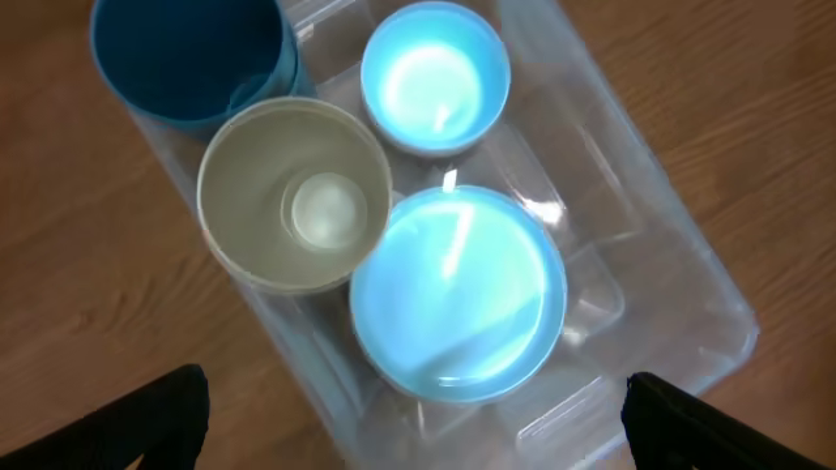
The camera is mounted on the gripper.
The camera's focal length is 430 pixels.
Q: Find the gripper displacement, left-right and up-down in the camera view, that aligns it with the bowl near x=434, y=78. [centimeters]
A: Right by 1.1 centimetres, up by 3.4 centimetres.
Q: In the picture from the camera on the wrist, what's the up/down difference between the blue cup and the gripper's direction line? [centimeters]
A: Up by 5.6 centimetres.
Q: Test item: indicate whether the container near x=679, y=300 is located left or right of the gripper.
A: Right.
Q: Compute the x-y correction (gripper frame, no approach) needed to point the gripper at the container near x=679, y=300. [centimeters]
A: Right by 21.6 centimetres, down by 13.0 centimetres.
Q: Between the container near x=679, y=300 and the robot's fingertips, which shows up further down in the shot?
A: The robot's fingertips.
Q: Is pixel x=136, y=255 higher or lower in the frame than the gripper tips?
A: Higher.
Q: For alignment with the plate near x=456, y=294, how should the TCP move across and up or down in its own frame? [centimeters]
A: Right by 3.3 centimetres, down by 14.7 centimetres.
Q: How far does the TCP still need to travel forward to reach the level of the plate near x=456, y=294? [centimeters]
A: Roughly 25.6 centimetres.
